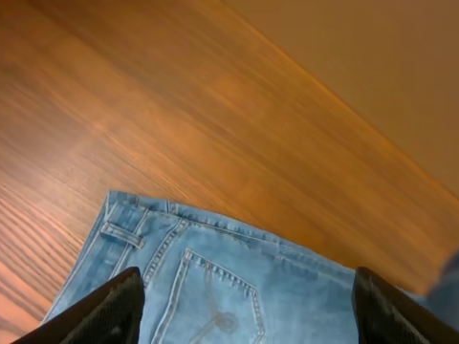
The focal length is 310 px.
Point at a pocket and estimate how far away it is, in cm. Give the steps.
Location: (213, 311)
Opposite edges: (170, 295), (264, 329)
Size in the image = √((264 - 170)² + (329 - 295)²) = 100 px
Actual size ≈ 13.7 cm
Depth = focal length × actual size / size in the image = 310 × 13.7 / 100 = 42.5 cm
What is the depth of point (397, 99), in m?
0.568
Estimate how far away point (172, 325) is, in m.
0.388
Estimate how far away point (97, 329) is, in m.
0.067
